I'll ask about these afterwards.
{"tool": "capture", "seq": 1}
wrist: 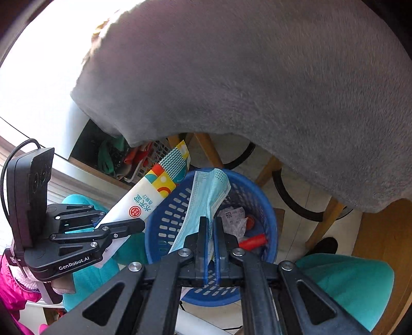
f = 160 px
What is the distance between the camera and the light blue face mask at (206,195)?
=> 0.143m.
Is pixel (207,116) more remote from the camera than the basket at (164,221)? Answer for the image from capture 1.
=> Nope.
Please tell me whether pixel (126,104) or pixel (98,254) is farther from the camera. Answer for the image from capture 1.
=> Pixel (126,104).
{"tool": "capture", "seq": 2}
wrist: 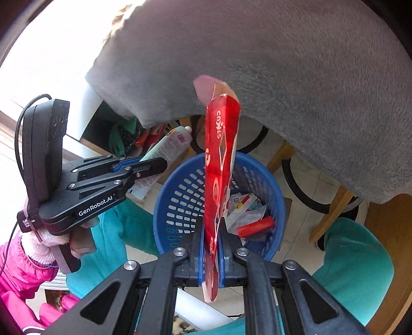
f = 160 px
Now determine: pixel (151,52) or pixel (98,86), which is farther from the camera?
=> Pixel (98,86).
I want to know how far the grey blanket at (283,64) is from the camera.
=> 0.083m.
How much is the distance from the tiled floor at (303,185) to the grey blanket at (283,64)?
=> 0.598m.
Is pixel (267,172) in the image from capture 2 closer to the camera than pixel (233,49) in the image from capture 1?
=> Nope.
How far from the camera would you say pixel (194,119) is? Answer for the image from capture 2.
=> 0.635m.
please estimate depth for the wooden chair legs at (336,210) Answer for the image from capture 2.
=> 0.285m.
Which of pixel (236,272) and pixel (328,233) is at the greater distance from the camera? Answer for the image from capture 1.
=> Pixel (328,233).
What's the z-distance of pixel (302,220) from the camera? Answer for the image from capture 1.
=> 0.531m.
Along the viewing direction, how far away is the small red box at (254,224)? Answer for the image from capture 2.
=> 0.288m.
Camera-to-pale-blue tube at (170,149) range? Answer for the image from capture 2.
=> 0.180m.
